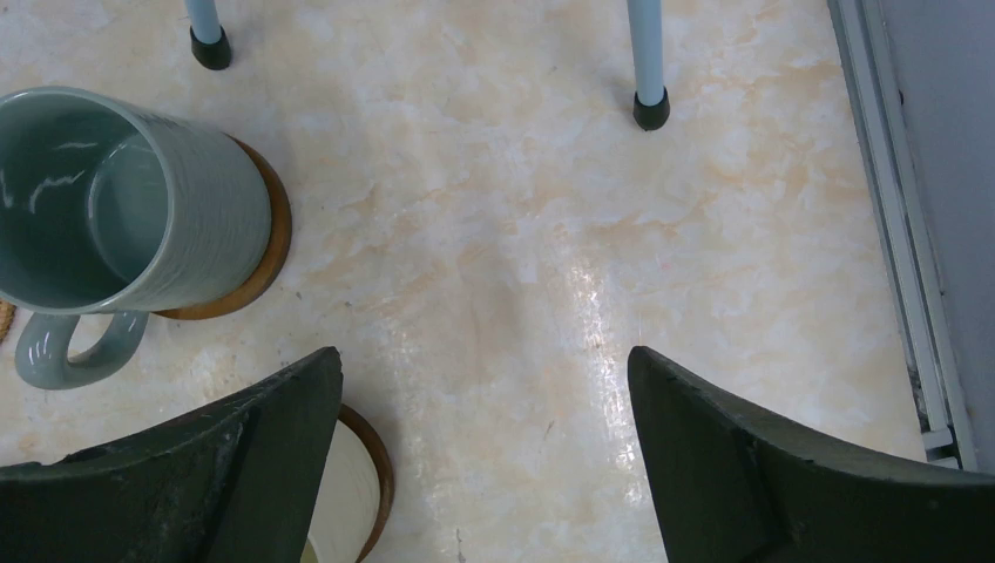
How far ahead along the tool axis is the dark coaster near x=381, y=466 from the TCP? Tell me briefly.
Something like 0.028 meters.
Left of the end effector or right of it, where's the dark coaster near x=381, y=466? Answer in a sentence.
That's left.
